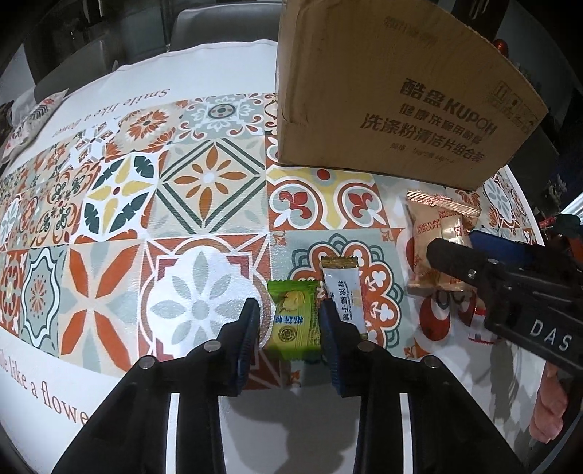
**Are the camera and the spot at column 198, row 98 separated by more than 370 mm?**
no

**the depth at the spot at column 190, row 238?**
about 139 mm

**Estimate the depth separation of the spot at column 327, row 221 relative to the spot at column 138, row 306.**
about 37 mm

**How far does the spot at column 129, row 259 lie from the point of view of this shot?**
about 128 mm

**Estimate the distance from the camera to the spot at column 429, row 202.**
about 145 mm

